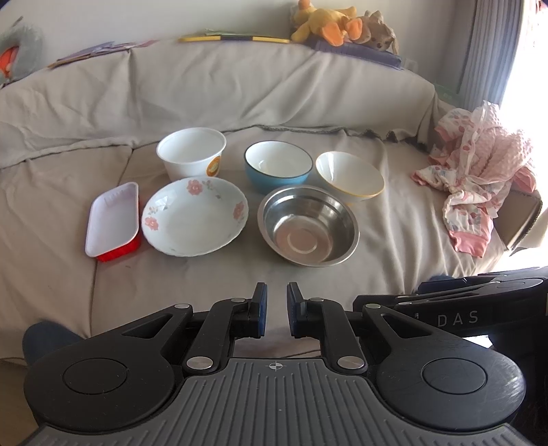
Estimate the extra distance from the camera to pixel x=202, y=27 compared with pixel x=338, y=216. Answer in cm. 23.2 cm.
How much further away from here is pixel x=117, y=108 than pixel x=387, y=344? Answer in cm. 53.7 cm.
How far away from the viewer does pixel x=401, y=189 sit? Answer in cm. 61.6 cm.
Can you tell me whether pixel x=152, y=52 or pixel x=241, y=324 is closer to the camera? Pixel x=241, y=324.
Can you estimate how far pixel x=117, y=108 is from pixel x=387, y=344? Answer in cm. 82.9 cm.
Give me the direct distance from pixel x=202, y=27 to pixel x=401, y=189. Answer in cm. 85.5 cm.
